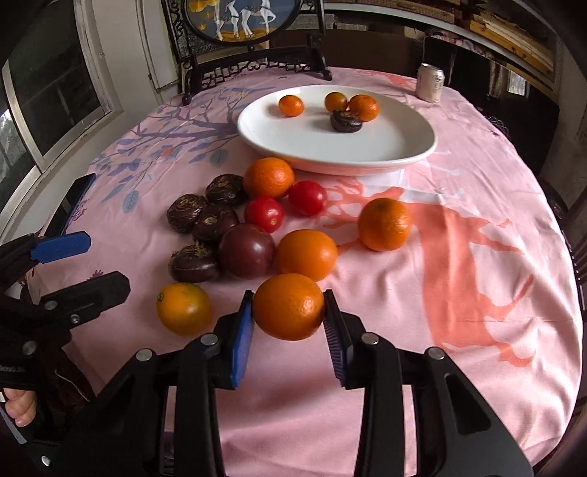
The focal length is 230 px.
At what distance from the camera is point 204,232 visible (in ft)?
0.553

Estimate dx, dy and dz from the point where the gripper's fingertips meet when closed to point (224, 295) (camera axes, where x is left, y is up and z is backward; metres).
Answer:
(0.048, -0.003, -0.023)

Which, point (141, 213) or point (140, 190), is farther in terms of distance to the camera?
point (140, 190)

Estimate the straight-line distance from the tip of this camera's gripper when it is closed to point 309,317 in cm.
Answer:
3.1

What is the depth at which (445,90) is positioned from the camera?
0.441 metres

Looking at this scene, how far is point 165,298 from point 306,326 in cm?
8.6

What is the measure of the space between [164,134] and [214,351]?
431 mm

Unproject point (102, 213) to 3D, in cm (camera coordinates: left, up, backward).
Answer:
(25.8, 3.6, -22.8)

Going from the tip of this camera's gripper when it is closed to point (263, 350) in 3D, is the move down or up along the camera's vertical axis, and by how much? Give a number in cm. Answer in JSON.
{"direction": "down", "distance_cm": 3.2}

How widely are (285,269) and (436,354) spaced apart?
101 millimetres

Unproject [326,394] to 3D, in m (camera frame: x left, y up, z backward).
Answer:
(-0.020, -0.087, -0.104)

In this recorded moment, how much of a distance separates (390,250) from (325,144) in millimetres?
158

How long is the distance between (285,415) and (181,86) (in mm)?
1820

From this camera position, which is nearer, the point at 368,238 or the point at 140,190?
the point at 368,238

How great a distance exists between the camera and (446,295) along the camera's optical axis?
0.135 meters

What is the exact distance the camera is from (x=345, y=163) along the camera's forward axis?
0.175 metres

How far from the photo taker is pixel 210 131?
316mm

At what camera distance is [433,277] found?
0.144 metres

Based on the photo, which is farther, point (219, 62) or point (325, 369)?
point (219, 62)

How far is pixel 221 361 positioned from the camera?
0.231 ft

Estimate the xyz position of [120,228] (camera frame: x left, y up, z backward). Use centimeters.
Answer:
(19.7, 1.4, -20.6)

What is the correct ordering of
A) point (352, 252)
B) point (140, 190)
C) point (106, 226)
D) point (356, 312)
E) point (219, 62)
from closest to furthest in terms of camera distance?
point (356, 312) < point (352, 252) < point (106, 226) < point (140, 190) < point (219, 62)

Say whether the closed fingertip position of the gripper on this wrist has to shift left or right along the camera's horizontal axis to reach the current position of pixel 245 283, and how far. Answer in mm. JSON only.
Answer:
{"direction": "left", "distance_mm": 33}

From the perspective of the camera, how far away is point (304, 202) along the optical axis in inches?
6.98

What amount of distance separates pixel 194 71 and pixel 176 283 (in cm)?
60.2

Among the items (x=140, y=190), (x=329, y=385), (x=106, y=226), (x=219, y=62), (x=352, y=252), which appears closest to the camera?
(x=329, y=385)

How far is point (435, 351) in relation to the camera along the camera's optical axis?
0.212ft
